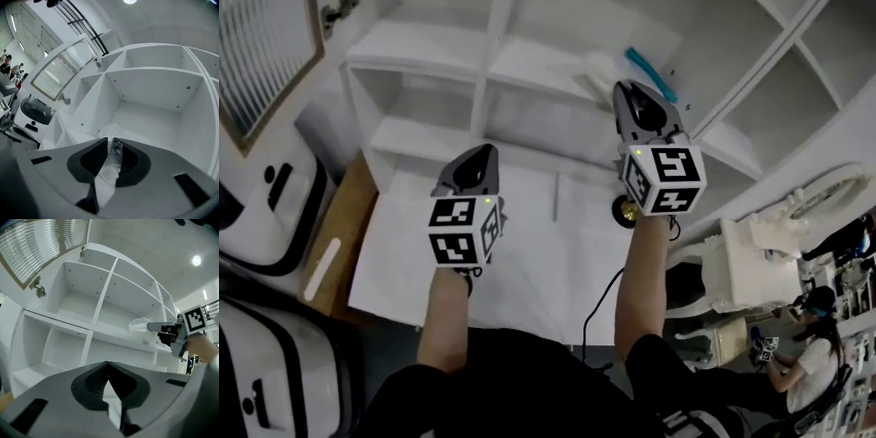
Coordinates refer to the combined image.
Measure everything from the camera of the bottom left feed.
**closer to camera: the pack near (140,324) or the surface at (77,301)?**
the pack near (140,324)

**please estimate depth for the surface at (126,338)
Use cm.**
22.7 cm

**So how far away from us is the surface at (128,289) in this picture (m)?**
0.365 m

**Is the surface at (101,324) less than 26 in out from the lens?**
yes

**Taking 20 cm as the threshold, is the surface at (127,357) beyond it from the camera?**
yes

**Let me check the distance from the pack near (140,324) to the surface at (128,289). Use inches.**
10.1 in

